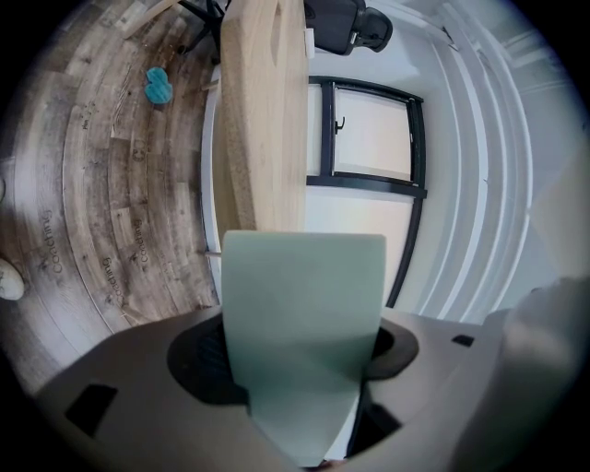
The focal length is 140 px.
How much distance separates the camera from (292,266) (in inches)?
2.68

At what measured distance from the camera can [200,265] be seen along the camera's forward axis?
847 millimetres

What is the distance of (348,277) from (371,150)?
121.7 centimetres

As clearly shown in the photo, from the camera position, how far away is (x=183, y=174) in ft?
2.109

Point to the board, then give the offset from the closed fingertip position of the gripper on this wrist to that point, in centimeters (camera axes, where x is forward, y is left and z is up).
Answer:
(305, 304), offset (-4.3, 0.3, 1.7)

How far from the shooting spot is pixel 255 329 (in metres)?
0.067

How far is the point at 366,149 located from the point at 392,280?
1.220m

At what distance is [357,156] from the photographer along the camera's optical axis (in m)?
0.937

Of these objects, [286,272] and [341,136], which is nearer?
[286,272]

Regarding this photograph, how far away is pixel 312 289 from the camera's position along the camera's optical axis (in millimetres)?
67

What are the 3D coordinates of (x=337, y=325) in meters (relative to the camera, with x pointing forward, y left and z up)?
(0.067, -0.023, -0.050)

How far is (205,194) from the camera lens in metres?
0.821

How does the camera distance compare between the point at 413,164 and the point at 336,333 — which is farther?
the point at 413,164

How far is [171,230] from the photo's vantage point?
0.602 meters

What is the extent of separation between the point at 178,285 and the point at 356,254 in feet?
3.161

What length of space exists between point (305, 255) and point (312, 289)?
0.017 meters

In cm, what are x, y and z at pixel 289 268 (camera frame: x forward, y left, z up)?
(6.8, 0.3, -1.7)

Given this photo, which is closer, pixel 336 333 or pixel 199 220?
pixel 336 333
